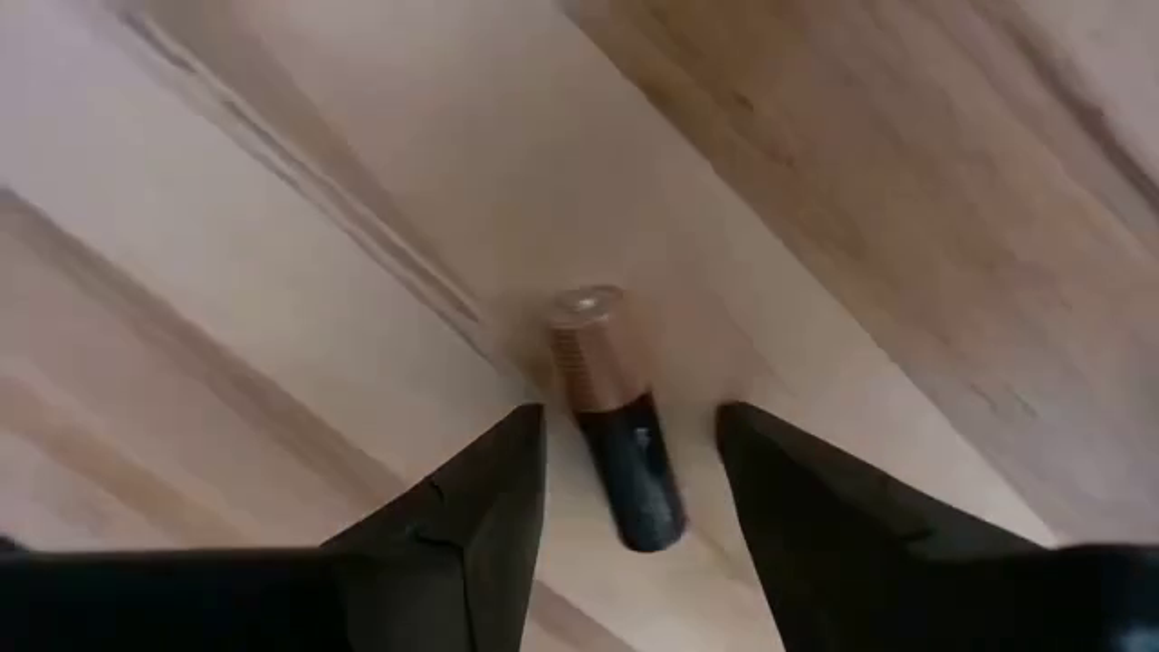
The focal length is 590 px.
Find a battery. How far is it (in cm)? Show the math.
Pixel: (614, 441)
Edge pixels: (580, 430), (655, 408)
Size in pixels = sqrt((655 - 580)^2 + (430 - 408)^2) = 78 px
True size: about 1.4 cm
Distance from the camera = focal length * true size / size in pixels = 590 * 1.4 / 78 = 10.6 cm
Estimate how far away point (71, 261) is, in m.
0.108
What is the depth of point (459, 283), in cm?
10.3
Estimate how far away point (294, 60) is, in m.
0.088
